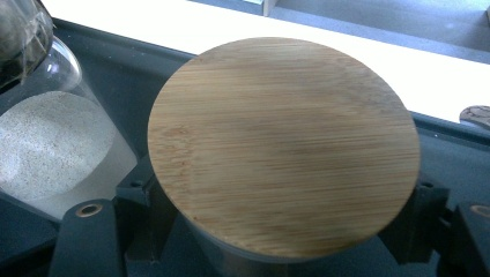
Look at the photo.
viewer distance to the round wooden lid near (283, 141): 5.1 centimeters
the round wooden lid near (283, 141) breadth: 5.4 centimeters
